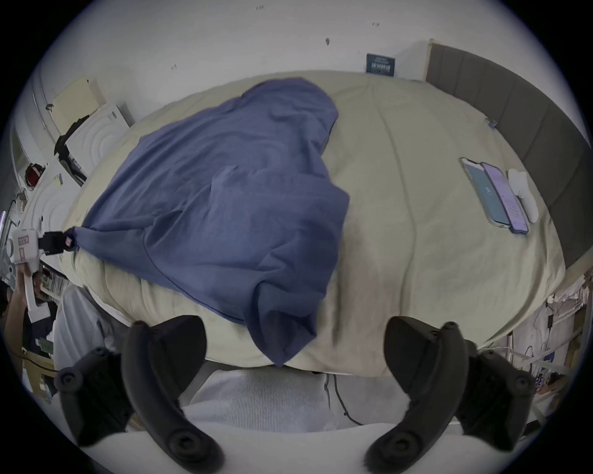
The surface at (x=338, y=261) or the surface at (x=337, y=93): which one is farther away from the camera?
From the camera's viewpoint, the farther of the surface at (x=338, y=261) and the surface at (x=337, y=93) is the surface at (x=337, y=93).
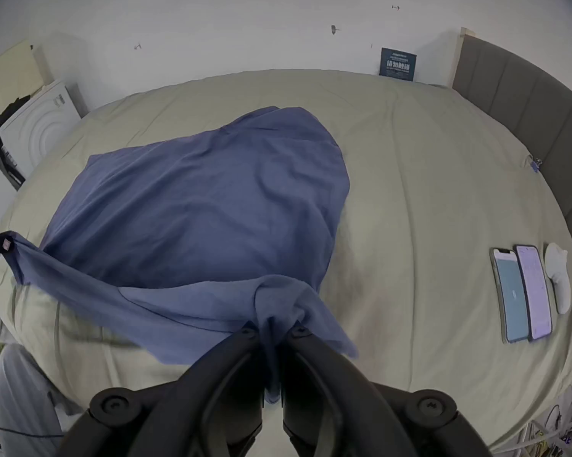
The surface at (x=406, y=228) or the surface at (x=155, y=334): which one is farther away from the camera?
From the camera's viewpoint, the farther of the surface at (x=406, y=228) and the surface at (x=155, y=334) is the surface at (x=406, y=228).
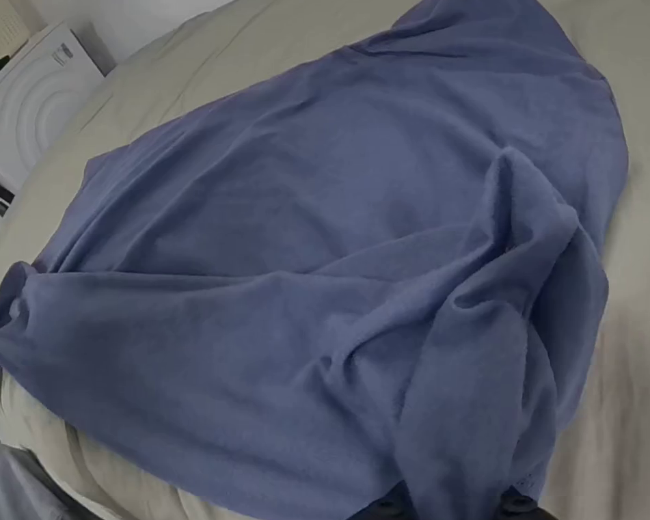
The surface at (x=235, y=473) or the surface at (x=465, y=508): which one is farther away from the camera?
From the camera's viewpoint, the farther of the surface at (x=235, y=473) and the surface at (x=465, y=508) is the surface at (x=235, y=473).
